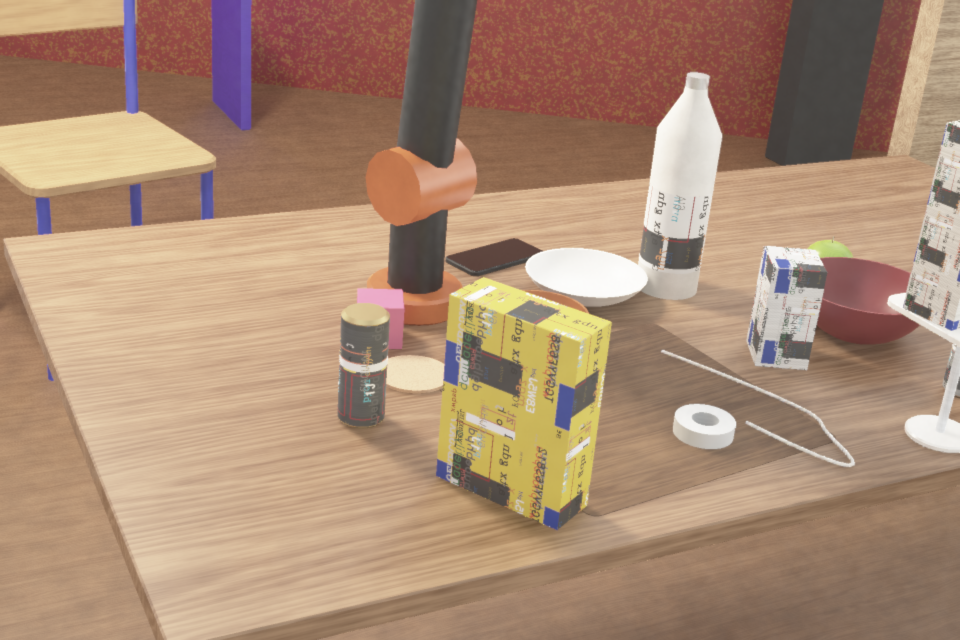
how far away is the box @ (521, 400) from the camera in this shot
Use a full sentence.
Relative to the camera, the box @ (521, 400) sits at a depth of 128 cm.
In this picture, how far from the camera is the bowl @ (586, 275)? Use a full sentence.
The camera is separated from the bowl @ (586, 275) by 189 cm.
How far back from the lens is the spot at (649, 270)? Use a full sentence.
The range from the camera to the spot at (649, 270) is 185 cm.
Guess how far the phone @ (493, 257) is from the lens. Use a full sentence.
The range from the camera to the phone @ (493, 257) is 192 cm.
Along the viewing direction, how far away is the spot at (397, 212)? Use a full sentence.
As far as I can tell, the spot at (397, 212) is 166 cm from the camera.
Work out how far the spot at (352, 575) is from the camera's viewpoint. Use a full sentence.
In camera coordinates, the spot at (352, 575) has a depth of 122 cm.
